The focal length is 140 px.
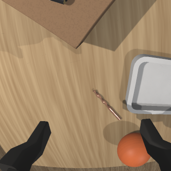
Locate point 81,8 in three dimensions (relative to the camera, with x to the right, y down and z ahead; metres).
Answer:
(-0.005, -0.075, 0.125)

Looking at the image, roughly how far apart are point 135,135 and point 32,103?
196 mm

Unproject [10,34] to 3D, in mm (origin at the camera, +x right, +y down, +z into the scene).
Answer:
(-125, -83, 202)

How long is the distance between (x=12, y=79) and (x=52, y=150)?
0.611ft

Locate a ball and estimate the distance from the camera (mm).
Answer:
[132,150], 206 mm

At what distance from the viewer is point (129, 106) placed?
0.697ft

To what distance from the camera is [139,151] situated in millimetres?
202

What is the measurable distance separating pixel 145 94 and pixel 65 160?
0.249 m

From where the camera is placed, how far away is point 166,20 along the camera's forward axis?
0.548 feet

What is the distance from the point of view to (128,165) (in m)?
0.211

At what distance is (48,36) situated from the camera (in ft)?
0.651

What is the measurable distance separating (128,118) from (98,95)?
0.075m

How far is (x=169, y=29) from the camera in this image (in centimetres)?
17.2

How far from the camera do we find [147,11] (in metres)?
0.166

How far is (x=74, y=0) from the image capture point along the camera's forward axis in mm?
122

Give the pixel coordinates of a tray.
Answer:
(161, 85)
